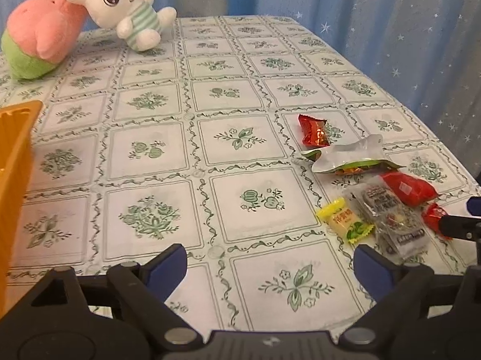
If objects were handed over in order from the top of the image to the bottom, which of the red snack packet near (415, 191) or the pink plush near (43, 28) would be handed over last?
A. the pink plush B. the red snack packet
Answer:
B. the red snack packet
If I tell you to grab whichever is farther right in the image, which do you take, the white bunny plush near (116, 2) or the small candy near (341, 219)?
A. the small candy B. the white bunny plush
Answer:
A. the small candy
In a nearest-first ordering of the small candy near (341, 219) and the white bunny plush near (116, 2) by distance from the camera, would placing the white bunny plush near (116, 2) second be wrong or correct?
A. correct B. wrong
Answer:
A. correct
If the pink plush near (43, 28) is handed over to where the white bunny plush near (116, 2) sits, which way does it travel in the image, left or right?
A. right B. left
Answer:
A. right
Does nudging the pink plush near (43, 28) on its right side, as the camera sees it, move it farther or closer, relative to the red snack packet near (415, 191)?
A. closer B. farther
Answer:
B. farther
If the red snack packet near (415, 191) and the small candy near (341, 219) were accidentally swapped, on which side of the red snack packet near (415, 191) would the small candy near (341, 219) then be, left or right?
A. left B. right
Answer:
B. right
